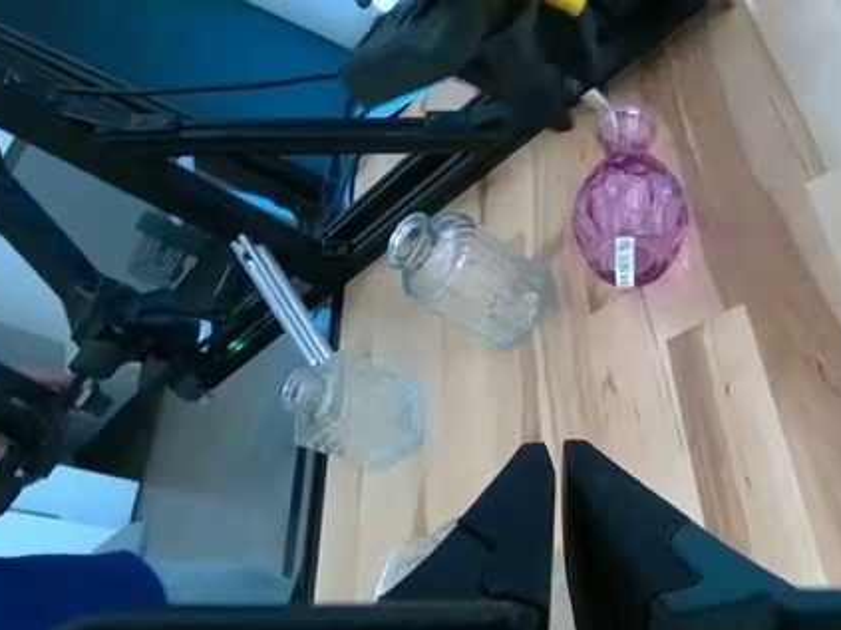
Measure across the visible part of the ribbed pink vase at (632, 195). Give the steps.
Real size ≈ 5.6 cm
Edges: (574, 218), (676, 179)
Size in pixels = √((676 − 574)² + (218 − 179)²) = 109 px
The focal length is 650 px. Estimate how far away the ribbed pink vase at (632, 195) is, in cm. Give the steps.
Distance = focal length × real size ÷ size in pixels = 650 × 5.6 ÷ 109 = 33.4 cm
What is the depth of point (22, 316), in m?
2.512
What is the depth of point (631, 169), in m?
0.330
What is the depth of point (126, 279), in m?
2.032
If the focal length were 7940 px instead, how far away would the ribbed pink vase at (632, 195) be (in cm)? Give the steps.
Distance = focal length × real size ÷ size in pixels = 7940 × 5.6 ÷ 109 = 407.9 cm
